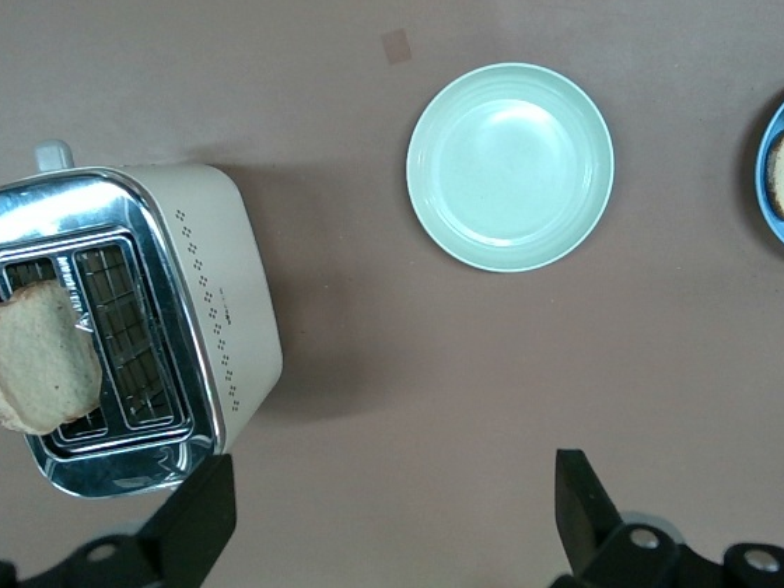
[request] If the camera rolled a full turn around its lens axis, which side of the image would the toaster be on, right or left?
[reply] Left
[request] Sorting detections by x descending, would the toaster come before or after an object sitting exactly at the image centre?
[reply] After
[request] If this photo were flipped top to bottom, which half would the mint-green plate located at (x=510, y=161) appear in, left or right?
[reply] Right
